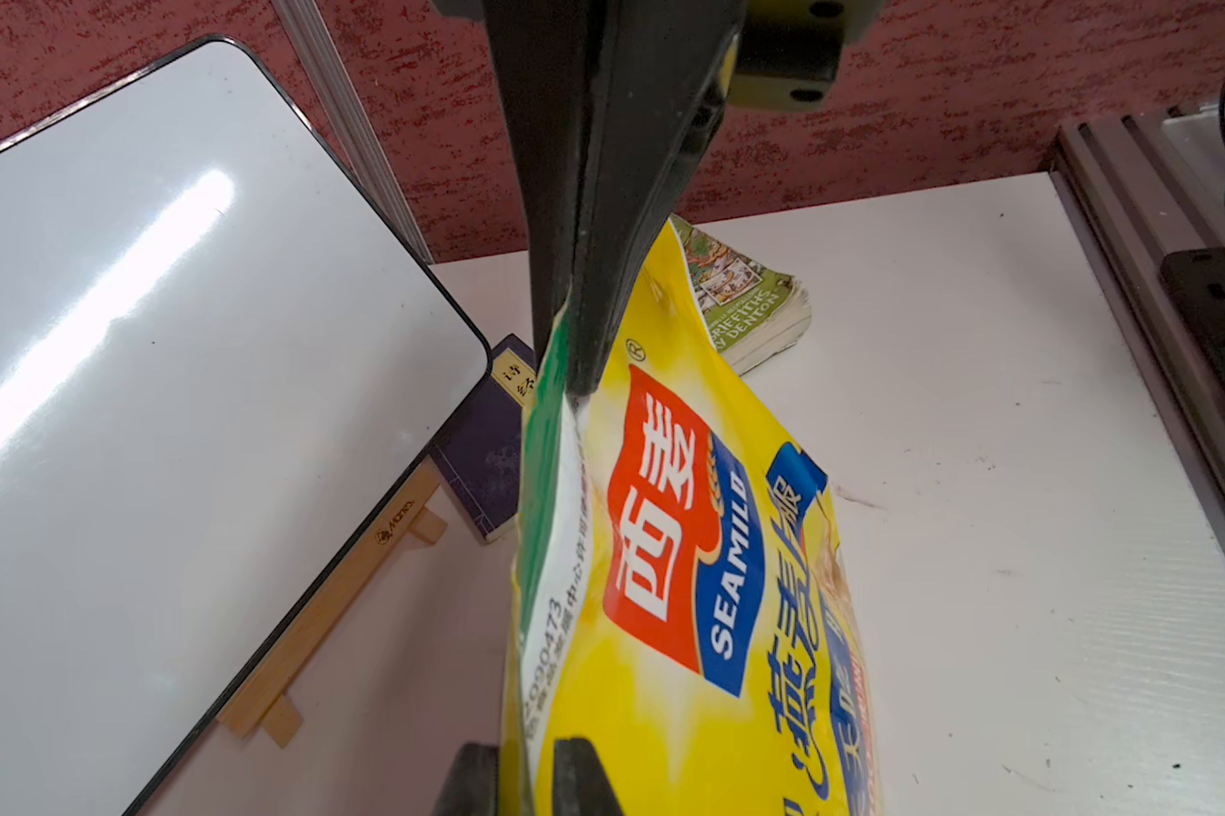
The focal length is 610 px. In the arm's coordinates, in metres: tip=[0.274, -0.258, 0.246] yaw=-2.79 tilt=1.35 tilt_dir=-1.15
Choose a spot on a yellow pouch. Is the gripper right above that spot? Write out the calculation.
Yellow pouch: at (697, 637)
Where the gripper would land: (526, 767)
Error right in the image ≈ 0.028 m
Error up in the image ≈ 0.041 m
Image right, in the arm's axes = (cos(yaw), sin(yaw)) = (cos(-2.79), sin(-2.79)) = (-0.939, -0.344)
Image up, in the arm's axes = (-sin(yaw), cos(yaw)) = (0.344, -0.939)
Move = error right × image right + error up × image up = 0.028 × (-0.939, -0.344) + 0.041 × (0.344, -0.939) = (-0.012, -0.048) m
Target = tip + move = (0.274, -0.258) + (-0.012, -0.048) = (0.262, -0.306) m
Length of the move = √((-0.012)² + (-0.048)²) = 0.049 m
Lined up (within 0.02 m)? 0.049 ≥ 0.02, so no
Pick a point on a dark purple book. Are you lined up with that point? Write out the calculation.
Dark purple book: at (483, 446)
Where the gripper would land: (526, 767)
Error right in the image ≈ -0.111 m
Error up in the image ≈ 0.335 m
Image right, in the arm's axes = (cos(yaw), sin(yaw)) = (cos(-2.79), sin(-2.79)) = (-0.939, -0.344)
Image up, in the arm's axes = (-sin(yaw), cos(yaw)) = (0.344, -0.939)
Move = error right × image right + error up × image up = -0.111 × (-0.939, -0.344) + 0.335 × (0.344, -0.939) = (0.219, -0.276) m
Target = tip + move = (0.274, -0.258) + (0.219, -0.276) = (0.493, -0.534) m
Length of the move = √(0.219² + (-0.276)²) = 0.352 m
Lined up (within 0.02 m)? 0.352 ≥ 0.02, so no
